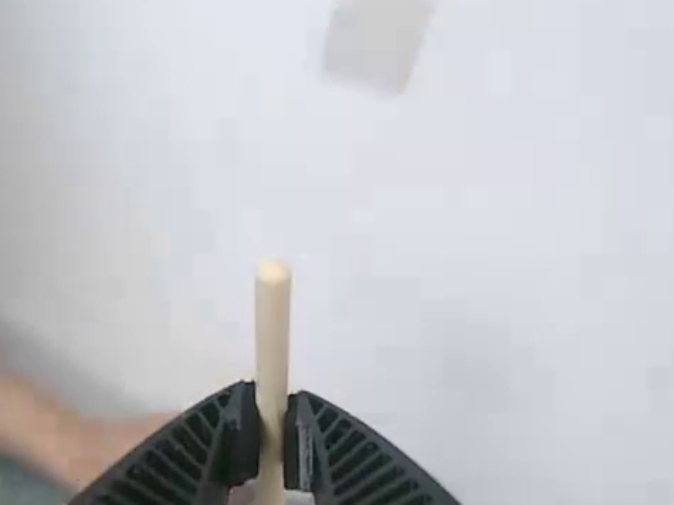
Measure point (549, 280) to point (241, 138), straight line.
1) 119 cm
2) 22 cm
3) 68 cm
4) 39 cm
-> 2
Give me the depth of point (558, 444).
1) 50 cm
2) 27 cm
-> 1
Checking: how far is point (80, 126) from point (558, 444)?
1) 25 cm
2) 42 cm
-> 2
